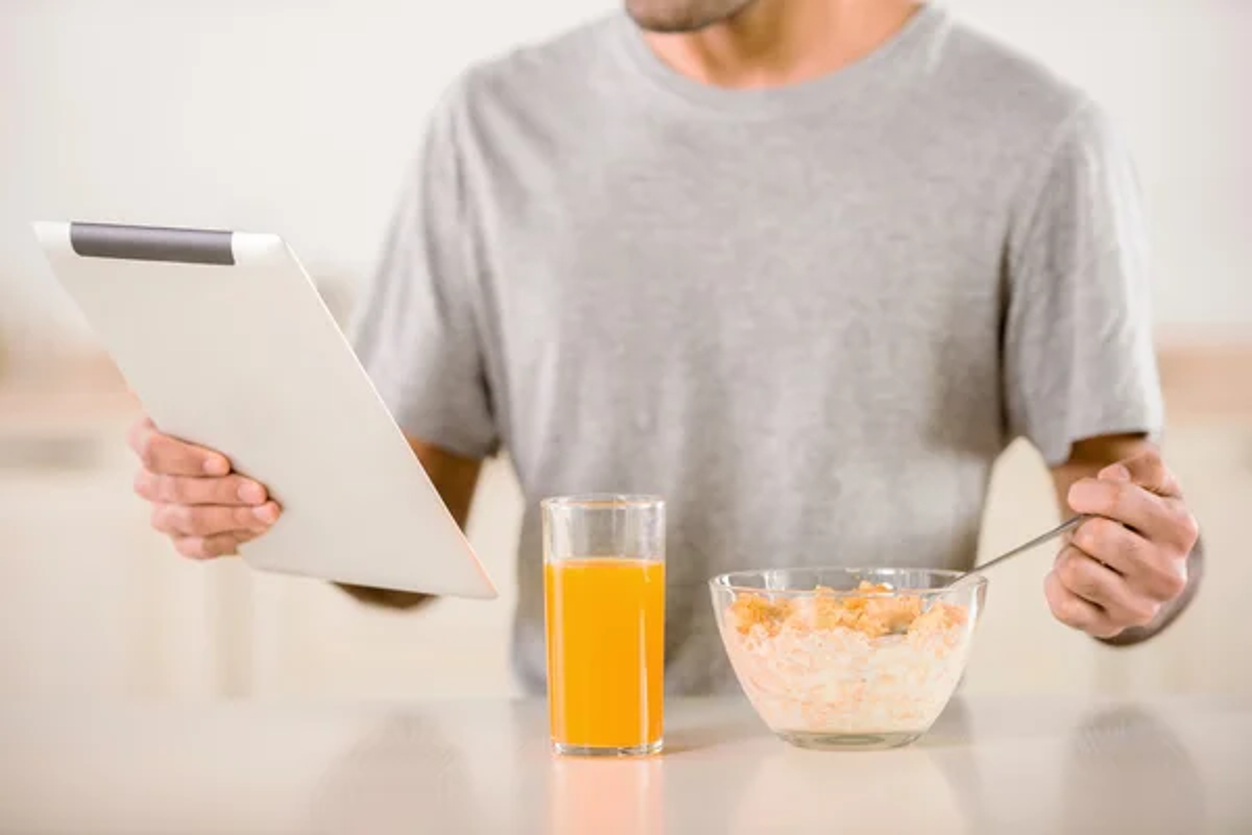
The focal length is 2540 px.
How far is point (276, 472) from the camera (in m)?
1.439
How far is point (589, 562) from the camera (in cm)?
131.3
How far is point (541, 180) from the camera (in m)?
1.743
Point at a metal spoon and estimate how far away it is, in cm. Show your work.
Position in the image: (1021, 547)
Edges: (927, 606), (1086, 516)
Apparent size = √((1086 - 927)² + (606 - 516)²) = 183 px
True size ≈ 9.9 cm
Distance from the camera = focal length · true size / apparent size = 2540 · 9.9 / 183 = 137.4 cm
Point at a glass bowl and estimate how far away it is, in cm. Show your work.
Position in the image: (848, 650)
Edges: (725, 646), (969, 652)
Apparent size = √((969 - 725)² + (652 - 646)²) = 244 px
True size ≈ 12.6 cm
Distance from the camera = focal length · true size / apparent size = 2540 · 12.6 / 244 = 131.2 cm
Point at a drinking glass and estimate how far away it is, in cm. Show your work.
Position in the image: (606, 623)
Edges: (604, 495), (608, 754)
Apparent size = √((608 - 604)² + (754 - 495)²) = 259 px
True size ≈ 13.4 cm
Distance from the camera = focal length · true size / apparent size = 2540 · 13.4 / 259 = 131.4 cm
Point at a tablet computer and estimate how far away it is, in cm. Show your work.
Position in the image: (266, 397)
Edges: (99, 226), (483, 598)
Apparent size = √((483 - 99)² + (598 - 226)²) = 535 px
True size ≈ 29.0 cm
Distance from the camera = focal length · true size / apparent size = 2540 · 29.0 / 535 = 137.7 cm
